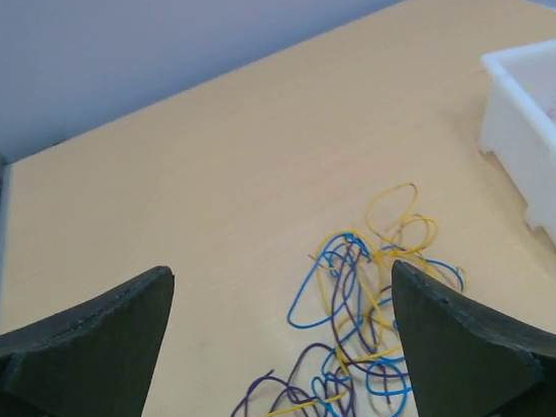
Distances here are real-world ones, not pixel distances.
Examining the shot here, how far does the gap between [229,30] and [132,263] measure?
373mm

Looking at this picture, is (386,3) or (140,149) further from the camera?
(386,3)

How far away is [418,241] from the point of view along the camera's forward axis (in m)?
0.308

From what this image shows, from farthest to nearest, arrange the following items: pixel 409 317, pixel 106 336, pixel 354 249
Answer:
1. pixel 354 249
2. pixel 409 317
3. pixel 106 336

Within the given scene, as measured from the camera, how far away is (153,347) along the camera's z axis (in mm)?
129

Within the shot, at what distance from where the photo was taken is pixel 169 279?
0.479 feet

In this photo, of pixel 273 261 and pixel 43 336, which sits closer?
pixel 43 336

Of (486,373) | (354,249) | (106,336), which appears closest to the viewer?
(486,373)

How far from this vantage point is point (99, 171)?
1.542 feet

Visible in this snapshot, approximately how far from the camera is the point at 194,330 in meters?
0.303

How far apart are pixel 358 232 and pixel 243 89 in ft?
0.912

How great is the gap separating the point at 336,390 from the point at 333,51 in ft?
1.400

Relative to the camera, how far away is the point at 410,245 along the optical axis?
1.006ft

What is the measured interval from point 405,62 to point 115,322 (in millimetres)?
468

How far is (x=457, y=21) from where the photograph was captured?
1.673 feet

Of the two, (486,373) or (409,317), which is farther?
(409,317)

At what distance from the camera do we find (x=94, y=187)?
1.481ft

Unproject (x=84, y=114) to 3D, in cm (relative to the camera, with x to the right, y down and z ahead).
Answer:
(-27.3, -13.2, 57.5)

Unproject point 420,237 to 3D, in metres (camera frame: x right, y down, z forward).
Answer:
(0.112, 0.023, 0.310)

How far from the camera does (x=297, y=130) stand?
0.434m

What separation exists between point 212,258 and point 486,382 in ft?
0.946

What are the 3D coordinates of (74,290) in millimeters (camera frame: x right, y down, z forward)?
(-182, 73, 359)

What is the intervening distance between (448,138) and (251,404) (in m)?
0.290
